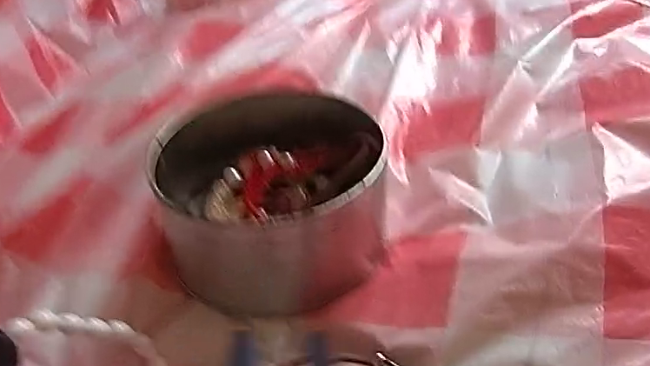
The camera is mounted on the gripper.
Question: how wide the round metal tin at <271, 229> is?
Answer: Something like 86 mm.

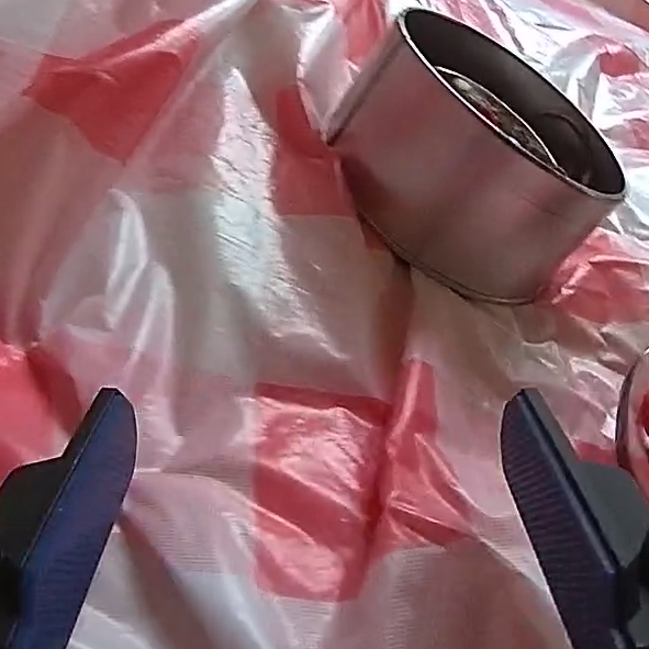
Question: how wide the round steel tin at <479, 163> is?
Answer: Something like 87 mm.

